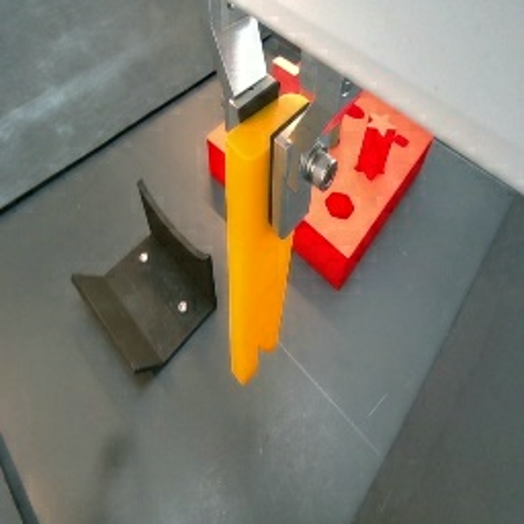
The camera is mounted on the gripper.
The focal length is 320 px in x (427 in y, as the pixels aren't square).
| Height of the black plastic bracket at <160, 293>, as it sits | 6.1 cm |
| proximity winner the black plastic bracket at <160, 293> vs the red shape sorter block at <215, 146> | The black plastic bracket |
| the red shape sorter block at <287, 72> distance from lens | 42.3 cm |
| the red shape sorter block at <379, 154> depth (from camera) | 38.2 cm |
